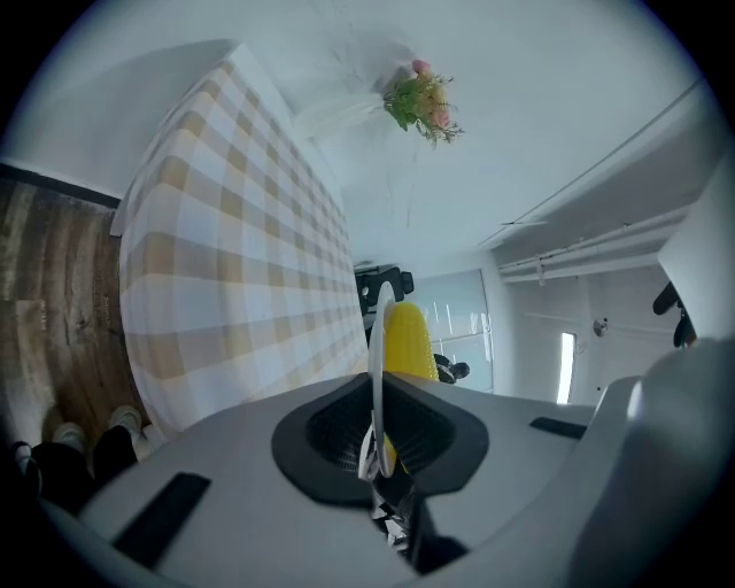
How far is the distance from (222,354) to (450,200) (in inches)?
44.51

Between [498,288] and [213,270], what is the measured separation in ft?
10.538

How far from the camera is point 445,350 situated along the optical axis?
2.593 meters

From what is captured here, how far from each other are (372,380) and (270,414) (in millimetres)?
59

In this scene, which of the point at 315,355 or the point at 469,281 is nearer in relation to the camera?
the point at 315,355

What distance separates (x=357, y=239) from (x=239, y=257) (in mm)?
1204

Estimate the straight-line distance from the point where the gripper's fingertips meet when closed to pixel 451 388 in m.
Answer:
0.046

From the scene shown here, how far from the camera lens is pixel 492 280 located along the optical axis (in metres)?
2.481

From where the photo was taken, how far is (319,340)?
289mm

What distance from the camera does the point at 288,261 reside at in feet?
0.792

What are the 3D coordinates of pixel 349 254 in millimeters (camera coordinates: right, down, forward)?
(-87, -134, 637)

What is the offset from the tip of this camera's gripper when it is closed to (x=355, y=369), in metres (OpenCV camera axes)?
(-0.055, 0.164, 0.338)

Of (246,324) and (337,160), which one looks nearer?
(246,324)

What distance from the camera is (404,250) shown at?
1839 millimetres

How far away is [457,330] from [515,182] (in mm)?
2328

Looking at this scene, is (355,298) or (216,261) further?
(355,298)

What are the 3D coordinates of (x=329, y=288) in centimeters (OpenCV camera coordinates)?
(-9.8, -0.3, 38.0)

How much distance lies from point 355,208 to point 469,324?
2566 millimetres

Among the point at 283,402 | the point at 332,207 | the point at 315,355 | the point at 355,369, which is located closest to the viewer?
the point at 283,402

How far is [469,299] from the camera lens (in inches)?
100.85

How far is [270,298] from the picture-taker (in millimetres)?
188

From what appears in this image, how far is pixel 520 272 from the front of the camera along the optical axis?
2.004 metres

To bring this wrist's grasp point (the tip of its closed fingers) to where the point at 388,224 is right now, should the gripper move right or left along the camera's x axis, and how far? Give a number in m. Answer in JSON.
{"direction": "right", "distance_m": 0.100}

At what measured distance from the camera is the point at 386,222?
1.074 meters

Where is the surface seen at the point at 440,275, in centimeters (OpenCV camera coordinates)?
(106.8, -23.6, 262.2)

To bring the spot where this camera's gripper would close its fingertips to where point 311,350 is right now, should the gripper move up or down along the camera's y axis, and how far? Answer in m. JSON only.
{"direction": "down", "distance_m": 0.043}

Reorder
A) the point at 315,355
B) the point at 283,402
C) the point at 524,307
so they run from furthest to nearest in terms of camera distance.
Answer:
the point at 524,307
the point at 315,355
the point at 283,402
